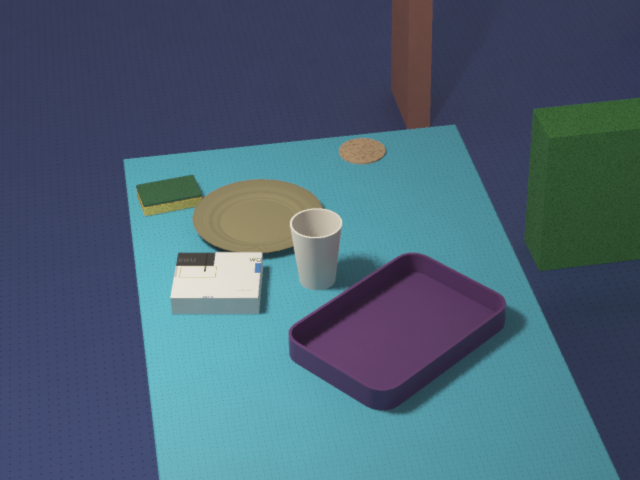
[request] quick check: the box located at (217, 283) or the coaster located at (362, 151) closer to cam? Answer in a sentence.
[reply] Comparing how far the box located at (217, 283) and the coaster located at (362, 151) are from the camera, the nearer is the box.
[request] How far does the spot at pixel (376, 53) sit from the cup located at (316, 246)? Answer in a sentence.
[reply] The Euclidean distance from the cup located at (316, 246) to the spot at pixel (376, 53) measures 8.1ft.
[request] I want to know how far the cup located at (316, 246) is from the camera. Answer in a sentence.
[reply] The cup located at (316, 246) appears at a camera distance of 8.0ft.
